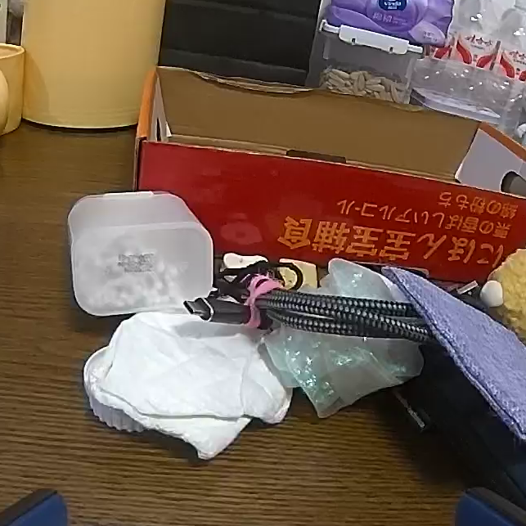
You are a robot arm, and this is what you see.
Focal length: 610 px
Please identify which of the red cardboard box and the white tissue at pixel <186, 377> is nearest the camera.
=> The white tissue, it seems.
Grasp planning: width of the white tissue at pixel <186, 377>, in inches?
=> Something like 3.0 inches.
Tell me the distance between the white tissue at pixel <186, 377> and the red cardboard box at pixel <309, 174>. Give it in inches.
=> roughly 6.3 inches
